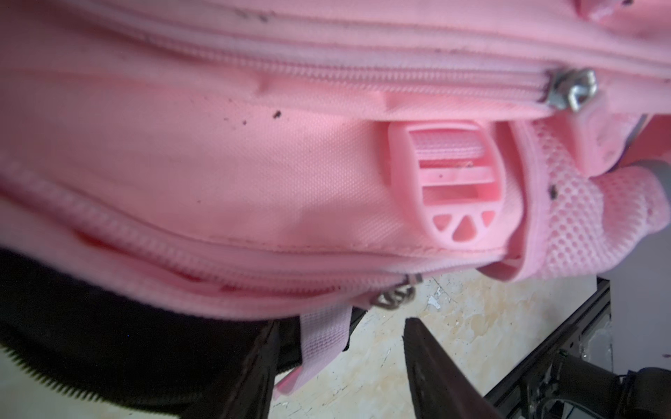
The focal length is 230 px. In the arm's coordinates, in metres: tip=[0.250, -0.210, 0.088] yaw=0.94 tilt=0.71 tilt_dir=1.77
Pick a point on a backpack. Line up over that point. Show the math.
Backpack: at (255, 160)
Spot straight below the gripper: (337, 334)
Error right in the picture ≈ -0.034 m
Error up in the picture ≈ 0.062 m
Picture right, in the arm's axes = (cos(yaw), sin(yaw)) = (cos(0.94), sin(0.94)) = (0.590, 0.808)
Picture up, in the arm's axes = (-sin(yaw), cos(yaw)) = (-0.808, 0.590)
Move = error right × picture right + error up × picture up = -0.034 × (0.590, 0.808) + 0.062 × (-0.808, 0.590) = (-0.070, 0.009) m
Goal = tip + move = (0.250, -0.210) + (-0.070, 0.009) = (0.180, -0.201) m
Distance to move = √((-0.070)² + 0.009²) = 0.071 m
Lined up already (within 0.02 m)? 0.071 ≥ 0.02, so no
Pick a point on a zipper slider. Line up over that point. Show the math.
Zipper slider: at (574, 86)
Spot straight below the gripper: (337, 334)
Error right in the picture ≈ 0.047 m
Error up in the picture ≈ 0.081 m
Picture right, in the arm's axes = (cos(yaw), sin(yaw)) = (cos(0.94), sin(0.94)) = (0.590, 0.808)
Picture up, in the arm's axes = (-sin(yaw), cos(yaw)) = (-0.808, 0.590)
Move = error right × picture right + error up × picture up = 0.047 × (0.590, 0.808) + 0.081 × (-0.808, 0.590) = (-0.038, 0.086) m
Goal = tip + move = (0.250, -0.210) + (-0.038, 0.086) = (0.212, -0.124) m
Distance to move = √((-0.038)² + 0.086²) = 0.094 m
Lined up already (within 0.02 m)? 0.094 ≥ 0.02, so no
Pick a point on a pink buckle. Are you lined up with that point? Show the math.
Pink buckle: at (448, 173)
Spot straight below the gripper: (337, 334)
Error right in the picture ≈ 0.021 m
Error up in the picture ≈ 0.059 m
Picture right, in the arm's axes = (cos(yaw), sin(yaw)) = (cos(0.94), sin(0.94)) = (0.590, 0.808)
Picture up, in the arm's axes = (-sin(yaw), cos(yaw)) = (-0.808, 0.590)
Move = error right × picture right + error up × picture up = 0.021 × (0.590, 0.808) + 0.059 × (-0.808, 0.590) = (-0.035, 0.052) m
Goal = tip + move = (0.250, -0.210) + (-0.035, 0.052) = (0.215, -0.158) m
Distance to move = √((-0.035)² + 0.052²) = 0.063 m
Lined up (within 0.02 m)? 0.063 ≥ 0.02, so no
